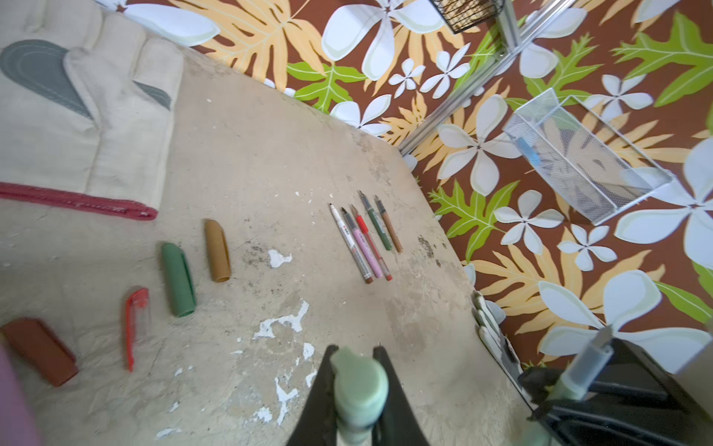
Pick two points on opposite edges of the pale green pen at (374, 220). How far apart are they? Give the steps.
Physical span ≈ 12.2 cm
Edge pixels: (360, 191), (390, 250)
Span in pixels = √((390 − 360)² + (250 − 191)²) = 66 px
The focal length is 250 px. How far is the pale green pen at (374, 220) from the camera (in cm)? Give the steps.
Depth = focal length × physical span / span in pixels = 250 × 12.2 / 66 = 46.2 cm
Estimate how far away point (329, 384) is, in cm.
7.3
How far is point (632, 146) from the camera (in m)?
0.52
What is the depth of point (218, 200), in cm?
27.2
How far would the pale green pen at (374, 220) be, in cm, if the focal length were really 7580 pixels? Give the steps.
Depth = focal length × physical span / span in pixels = 7580 × 12.2 / 66 = 1401.2 cm
